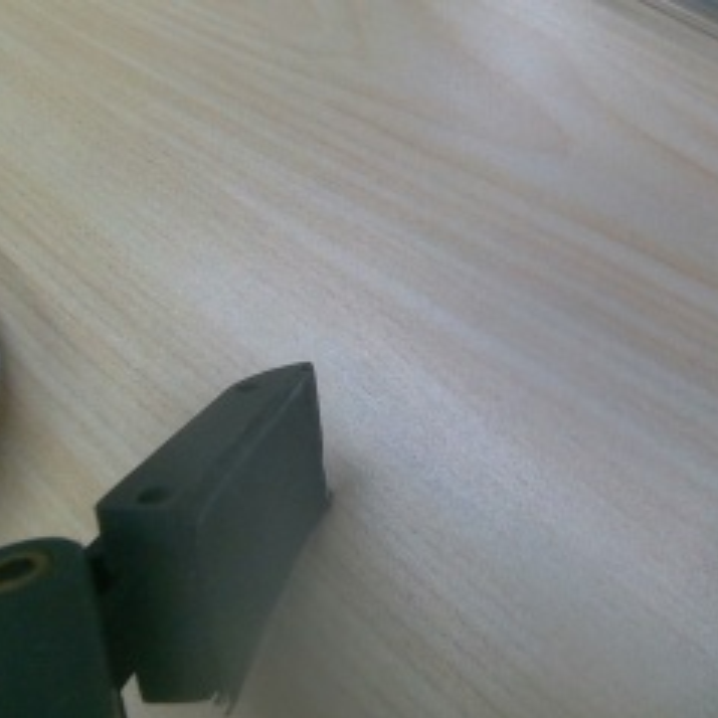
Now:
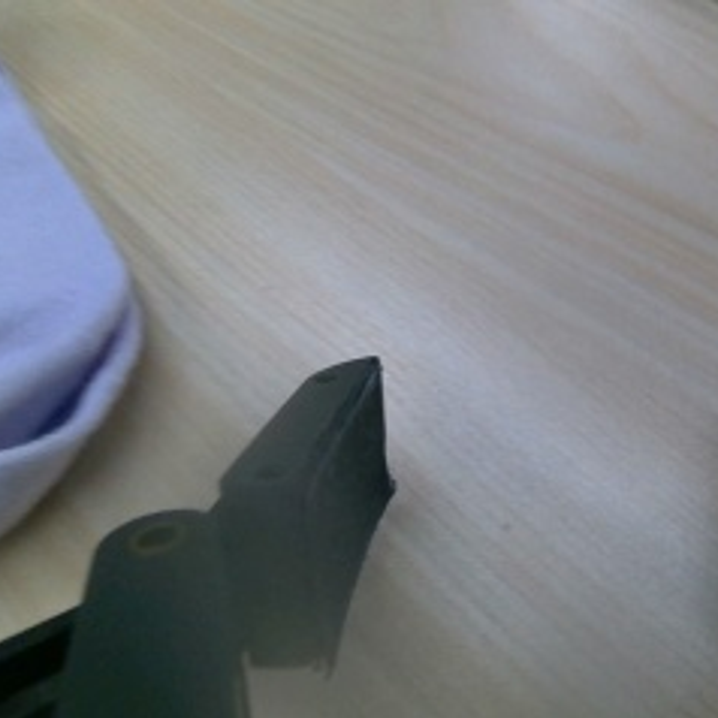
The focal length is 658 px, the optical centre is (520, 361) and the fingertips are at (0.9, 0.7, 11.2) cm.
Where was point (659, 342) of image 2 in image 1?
[586, 375]
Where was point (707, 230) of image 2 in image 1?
[639, 249]
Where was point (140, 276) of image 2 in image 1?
[3, 315]
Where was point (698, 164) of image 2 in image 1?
[629, 177]
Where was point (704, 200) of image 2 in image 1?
[636, 216]
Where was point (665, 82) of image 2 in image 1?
[594, 91]
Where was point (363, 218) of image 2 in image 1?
[263, 246]
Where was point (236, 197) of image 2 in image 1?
[122, 225]
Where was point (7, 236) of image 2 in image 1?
out of view
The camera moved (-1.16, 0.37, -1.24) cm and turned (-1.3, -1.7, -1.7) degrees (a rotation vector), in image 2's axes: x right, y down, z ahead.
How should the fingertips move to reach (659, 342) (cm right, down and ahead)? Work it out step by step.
Match in image 1: (586, 375)
Lens distortion: small
Corrected for the turn = (586, 375) rotated by (1.3, 1.7, 1.7) degrees = (606, 362)
Disparity in x = 606 - 659 = -53 px
Pixels from centre = 606 - 520 = 86 px
Depth = (focal length × move right - pixels from centre × move ahead) / disparity = (658 × (-1.16) - 86 × (-1.24)) / (-53) = (-763.28 - (-106.64)) / (-53) = -656.64 / (-53) = 12.4 cm
Right of the camera = (x - centre x) × depth / focal length = (659 - 520) × 12.4 / 658 = 2.6 cm
Down from the camera = (y - centre y) × depth / focal length = (342 - 361) × 12.4 / 658 = -0.4 cm
From the fingertips = (right, down, depth) - fingertips = (2.6, -0.4, 12.4) - (0.9, 0.7, 11.2) = (1.7, -1.1, 1.2) cm
Is that point where the fingertips would close? maybe
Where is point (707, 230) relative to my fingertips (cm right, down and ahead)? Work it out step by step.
Match in image 1: (639, 249)
Lens distortion: small
Corrected for the turn = (639, 249) rotated by (1.3, 1.7, 1.7) degrees = (663, 237)
Disparity in x = 663 - 707 = -44 px
Pixels from centre = 663 - 520 = 143 px
Depth = (focal length × move right - pixels from centre × move ahead) / disparity = (658 × (-1.16) - 143 × (-1.24)) / (-44) = (-763.28 - (-177.32)) / (-44) = -585.96 / (-44) = 13.3 cm
Right of the camera = (x - centre x) × depth / focal length = (707 - 520) × 13.3 / 658 = 3.8 cm
Down from the camera = (y - centre y) × depth / focal length = (230 - 361) × 13.3 / 658 = -2.6 cm
From the fingertips = (right, down, depth) - fingertips = (3.8, -2.6, 13.3) - (0.9, 0.7, 11.2) = (2.9, -3.3, 2.1) cm
Is that point where the fingertips would close? no
